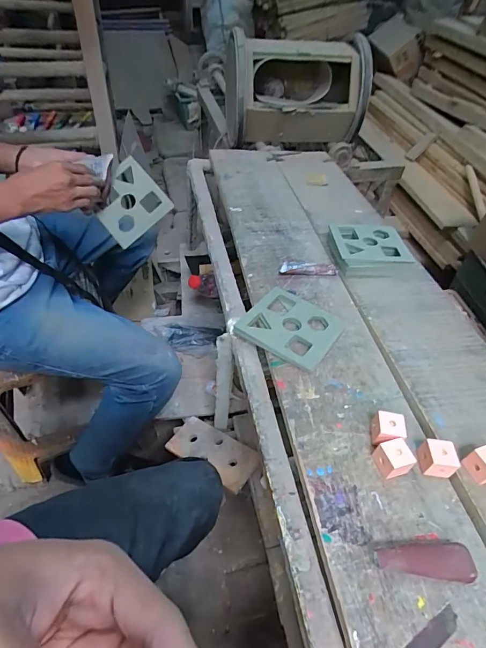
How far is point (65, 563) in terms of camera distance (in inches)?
6.43

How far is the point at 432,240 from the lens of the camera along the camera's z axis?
1.658m

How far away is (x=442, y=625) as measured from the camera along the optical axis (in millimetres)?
350

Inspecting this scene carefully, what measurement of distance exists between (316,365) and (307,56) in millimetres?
1084

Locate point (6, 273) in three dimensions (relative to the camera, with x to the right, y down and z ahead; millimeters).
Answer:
(-410, -87, 662)

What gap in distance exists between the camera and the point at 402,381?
21.46 inches

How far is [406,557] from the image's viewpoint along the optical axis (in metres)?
0.365

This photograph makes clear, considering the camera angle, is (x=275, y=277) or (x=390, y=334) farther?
(x=275, y=277)

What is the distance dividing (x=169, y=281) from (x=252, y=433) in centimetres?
92.0

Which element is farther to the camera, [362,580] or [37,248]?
[37,248]

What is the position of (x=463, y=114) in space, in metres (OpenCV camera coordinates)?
(1.112, -1.058, 1.928)

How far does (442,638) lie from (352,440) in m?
0.197

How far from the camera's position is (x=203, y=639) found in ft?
2.743

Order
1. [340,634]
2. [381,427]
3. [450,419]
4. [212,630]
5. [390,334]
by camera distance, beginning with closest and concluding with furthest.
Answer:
[340,634]
[381,427]
[450,419]
[390,334]
[212,630]

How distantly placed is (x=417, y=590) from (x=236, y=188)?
2.773ft

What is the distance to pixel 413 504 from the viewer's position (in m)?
0.429

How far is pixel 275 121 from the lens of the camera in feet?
3.946

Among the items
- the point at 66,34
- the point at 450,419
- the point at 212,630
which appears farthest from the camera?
the point at 66,34

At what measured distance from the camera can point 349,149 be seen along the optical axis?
51.04 inches

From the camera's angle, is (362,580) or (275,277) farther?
(275,277)

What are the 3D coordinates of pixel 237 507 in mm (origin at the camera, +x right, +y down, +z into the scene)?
(-15, 480, 997)

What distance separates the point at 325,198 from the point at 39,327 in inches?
27.74

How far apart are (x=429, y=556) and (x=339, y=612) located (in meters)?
0.102
